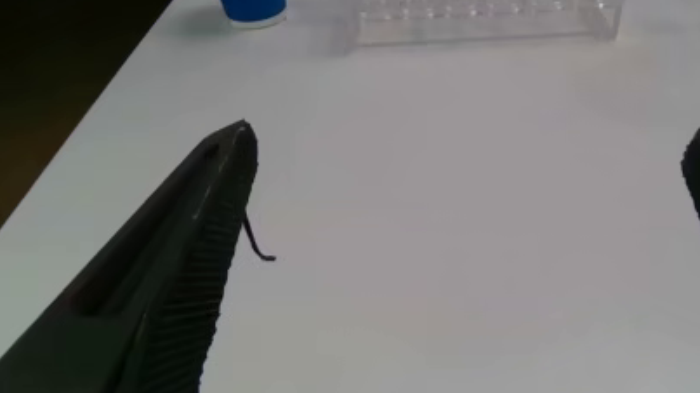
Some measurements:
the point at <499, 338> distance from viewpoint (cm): 27.4
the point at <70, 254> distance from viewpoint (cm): 35.5
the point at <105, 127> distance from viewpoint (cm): 45.0
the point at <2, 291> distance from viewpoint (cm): 34.2
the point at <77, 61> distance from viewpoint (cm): 216.8
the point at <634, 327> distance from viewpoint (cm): 26.6
